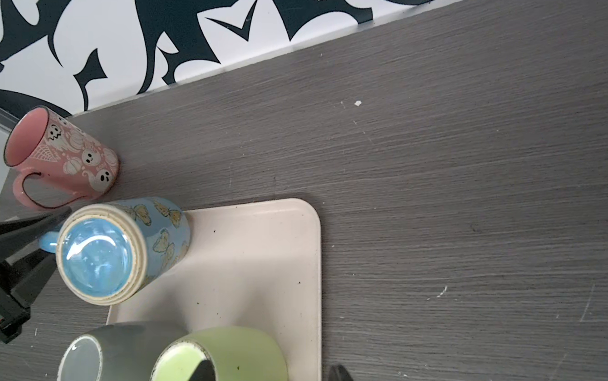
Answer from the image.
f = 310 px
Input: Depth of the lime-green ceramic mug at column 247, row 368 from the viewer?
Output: 0.222 m
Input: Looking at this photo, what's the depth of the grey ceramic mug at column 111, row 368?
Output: 0.230 m
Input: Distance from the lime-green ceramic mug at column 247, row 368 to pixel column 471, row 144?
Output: 0.277 m
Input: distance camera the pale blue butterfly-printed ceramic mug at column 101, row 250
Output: 0.250 m
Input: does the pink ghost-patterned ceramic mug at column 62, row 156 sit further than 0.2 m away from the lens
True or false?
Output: True
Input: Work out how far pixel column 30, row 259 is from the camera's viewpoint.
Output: 0.261 m
